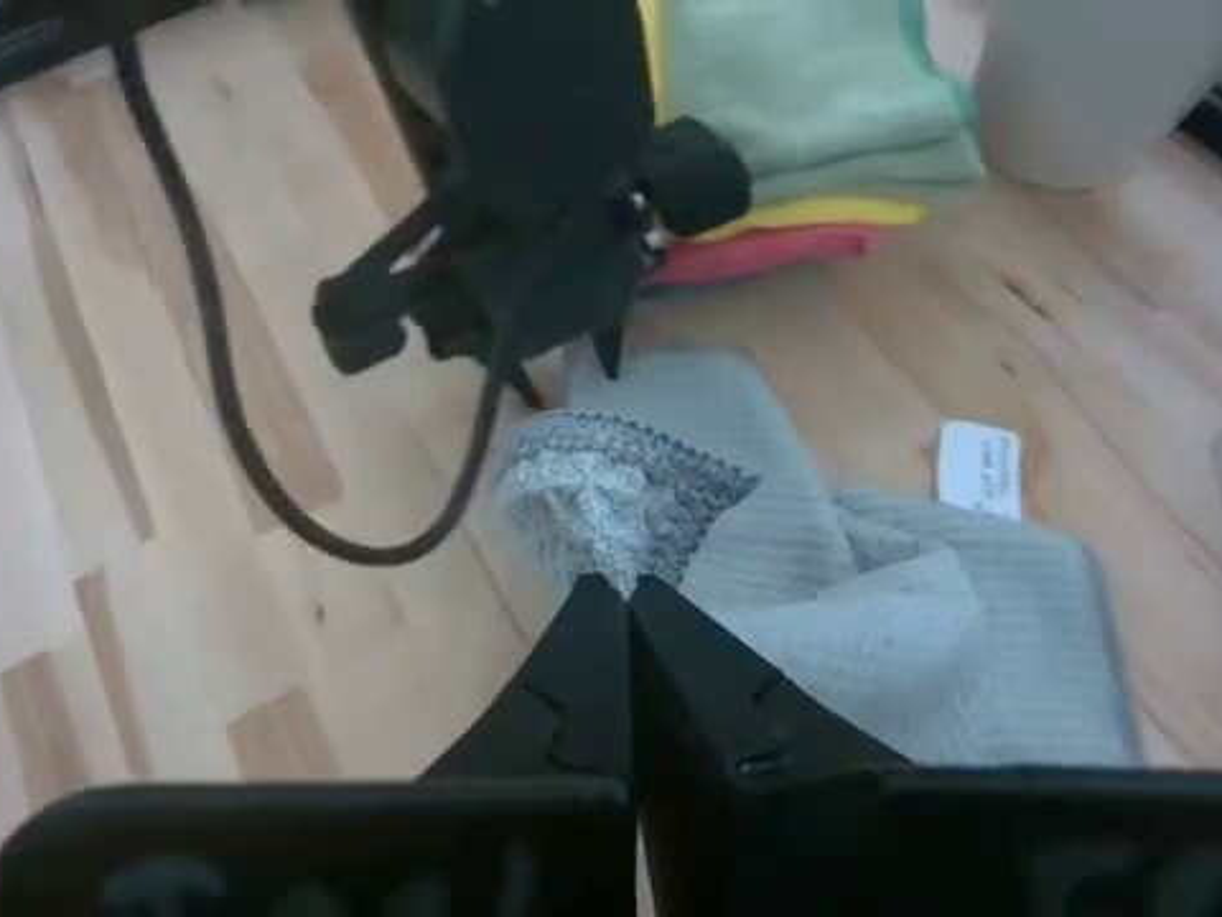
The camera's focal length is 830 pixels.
Prompt: Estimate the distance between the camera and the green towel located at (805,75).
[A] 744 mm [B] 359 mm
Response: B

Prompt: What would you say the width of the white tag is?
[A] 55 mm [B] 24 mm [C] 37 mm
Response: C

Prompt: In this picture, how far from the camera is the white tag?
[A] 187 mm [B] 377 mm
Response: B

